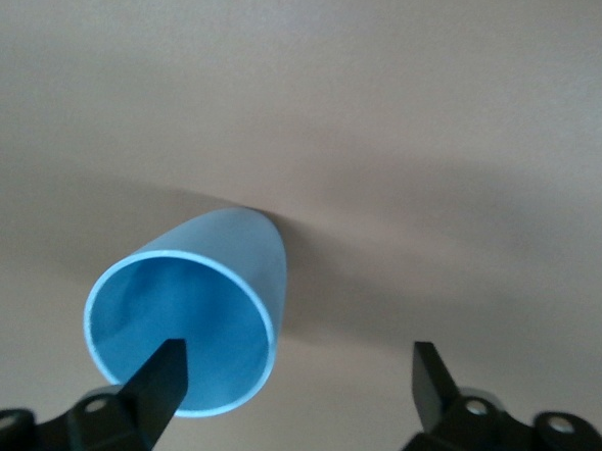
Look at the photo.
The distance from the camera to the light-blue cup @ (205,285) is 247 mm.
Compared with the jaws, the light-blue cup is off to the left.
